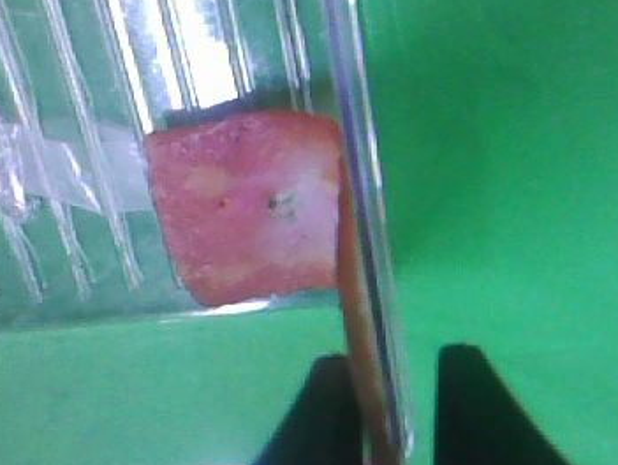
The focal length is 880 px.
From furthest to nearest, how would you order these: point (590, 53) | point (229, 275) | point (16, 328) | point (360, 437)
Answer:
point (16, 328) → point (229, 275) → point (590, 53) → point (360, 437)

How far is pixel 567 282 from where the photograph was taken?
0.190m

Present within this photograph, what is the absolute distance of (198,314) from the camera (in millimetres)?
206

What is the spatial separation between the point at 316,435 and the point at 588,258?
11.0cm

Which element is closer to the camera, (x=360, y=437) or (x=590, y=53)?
(x=360, y=437)

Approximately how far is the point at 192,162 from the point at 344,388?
0.274ft

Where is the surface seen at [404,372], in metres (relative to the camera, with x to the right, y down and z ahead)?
(0.022, 0.033, 0.207)

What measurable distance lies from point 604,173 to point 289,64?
0.068 m

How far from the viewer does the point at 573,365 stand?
20.0cm

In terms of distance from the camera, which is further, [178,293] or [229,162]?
[178,293]

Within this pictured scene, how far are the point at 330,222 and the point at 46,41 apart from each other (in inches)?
2.62

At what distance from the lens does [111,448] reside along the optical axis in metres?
0.230

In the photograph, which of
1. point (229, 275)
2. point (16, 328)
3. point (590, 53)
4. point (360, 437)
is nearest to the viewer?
point (360, 437)

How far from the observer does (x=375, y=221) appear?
0.615ft

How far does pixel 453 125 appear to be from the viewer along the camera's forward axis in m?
0.176

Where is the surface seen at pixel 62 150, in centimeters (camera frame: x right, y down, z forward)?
(-5.1, -1.7, 18.9)

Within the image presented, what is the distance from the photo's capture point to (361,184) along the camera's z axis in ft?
0.602

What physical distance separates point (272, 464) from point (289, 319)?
11.3 centimetres

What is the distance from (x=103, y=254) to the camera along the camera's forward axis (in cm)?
20.0

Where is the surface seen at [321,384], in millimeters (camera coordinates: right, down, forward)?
(2, 18, 107)

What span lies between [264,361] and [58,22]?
0.088 m

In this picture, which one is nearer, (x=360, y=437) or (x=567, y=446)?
(x=360, y=437)

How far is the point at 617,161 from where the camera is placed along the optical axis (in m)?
0.175
